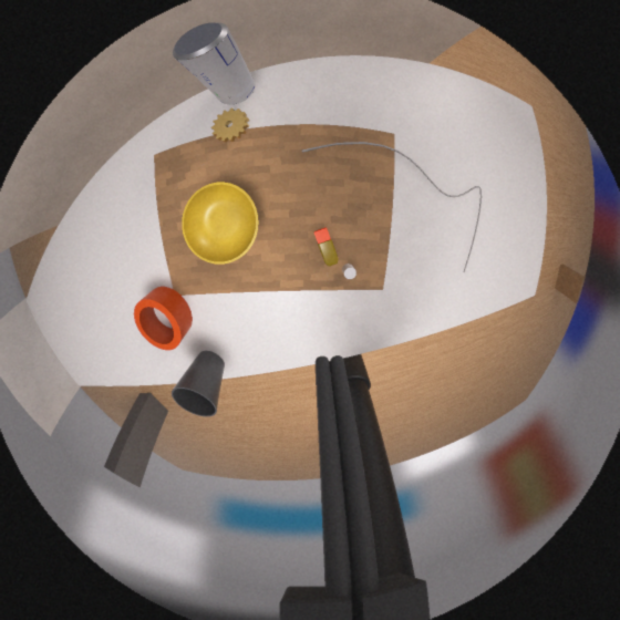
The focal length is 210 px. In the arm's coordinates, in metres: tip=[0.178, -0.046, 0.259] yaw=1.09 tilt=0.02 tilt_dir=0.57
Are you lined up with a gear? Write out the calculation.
Gear: pixel (235, 128)
Where the gripper would land: (311, 252)
Offset right in the image ~ -0.096 m
Offset up in the image ~ 0.180 m
Image right, in the arm's axes = (cos(yaw), sin(yaw)) = (cos(1.09), sin(1.09)) = (0.462, 0.887)
Image up, in the arm's axes = (-sin(yaw), cos(yaw)) = (-0.887, 0.462)
Move = offset right * image right + offset up * image up = -0.096 * (0.462, 0.887) + 0.180 * (-0.887, 0.462) = (-0.204, -0.002) m
New position = tip + move = (0.178, -0.046) + (-0.204, -0.002) = (-0.026, -0.048) m
Length of the move = sqrt((-0.204)**2 + (-0.002)**2) = 0.204 m
Lined up (within 0.02 m)? 0.204 >= 0.02, so no
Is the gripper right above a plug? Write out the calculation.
Plug: pixel (327, 247)
Where the gripper would land: (311, 252)
Offset right in the image ~ 0.020 m
Offset up in the image ~ 0.011 m
Image right, in the arm's axes = (cos(yaw), sin(yaw)) = (cos(1.09), sin(1.09)) = (0.462, 0.887)
Image up, in the arm's axes = (-sin(yaw), cos(yaw)) = (-0.887, 0.462)
Move = offset right * image right + offset up * image up = 0.020 * (0.462, 0.887) + 0.011 * (-0.887, 0.462) = (-0.001, 0.023) m
New position = tip + move = (0.178, -0.046) + (-0.001, 0.023) = (0.177, -0.023) m
Length of the move = sqrt((-0.001)**2 + 0.023**2) = 0.023 m
Lined up (within 0.02 m)? 0.023 >= 0.02, so no
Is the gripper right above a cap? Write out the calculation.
Cap: pixel (349, 271)
Where the gripper would land: (311, 252)
Offset right in the image ~ 0.051 m
Offset up in the image ~ -0.023 m
Image right, in the arm's axes = (cos(yaw), sin(yaw)) = (cos(1.09), sin(1.09)) = (0.462, 0.887)
Image up, in the arm's axes = (-sin(yaw), cos(yaw)) = (-0.887, 0.462)
Move = offset right * image right + offset up * image up = 0.051 * (0.462, 0.887) + (-0.023) * (-0.887, 0.462) = (0.044, 0.035) m
New position = tip + move = (0.178, -0.046) + (0.044, 0.035) = (0.222, -0.011) m
Length of the move = sqrt(0.044**2 + 0.035**2) = 0.056 m
Lined up (within 0.02 m)? 0.056 >= 0.02, so no
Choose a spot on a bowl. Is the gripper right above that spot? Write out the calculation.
Bowl: pixel (219, 223)
Where the gripper would land: (311, 252)
Offset right in the image ~ -0.126 m
Offset up in the image ~ 0.051 m
Image right, in the arm's axes = (cos(yaw), sin(yaw)) = (cos(1.09), sin(1.09)) = (0.462, 0.887)
Image up, in the arm's axes = (-sin(yaw), cos(yaw)) = (-0.887, 0.462)
Move = offset right * image right + offset up * image up = -0.126 * (0.462, 0.887) + 0.051 * (-0.887, 0.462) = (-0.103, -0.088) m
New position = tip + move = (0.178, -0.046) + (-0.103, -0.088) = (0.075, -0.134) m
Length of the move = sqrt((-0.103)**2 + (-0.088)**2) = 0.135 m
Lined up (within 0.02 m)? 0.135 >= 0.02, so no
